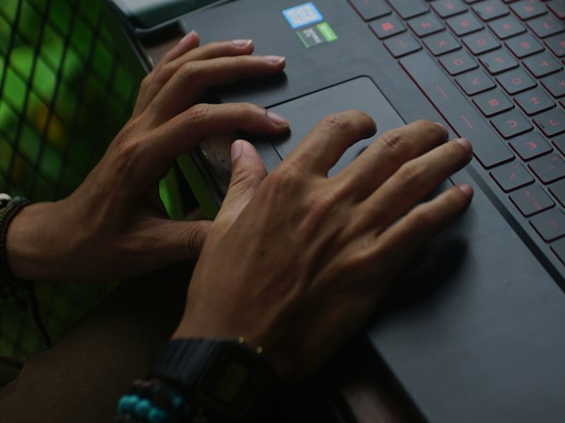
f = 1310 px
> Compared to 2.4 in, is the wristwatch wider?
no
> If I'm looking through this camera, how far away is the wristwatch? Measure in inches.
24.0 in, roughly.
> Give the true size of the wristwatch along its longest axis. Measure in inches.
Probably 2.4 in.
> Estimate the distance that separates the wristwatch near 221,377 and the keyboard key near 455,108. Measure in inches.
I'd say 8.0 in.
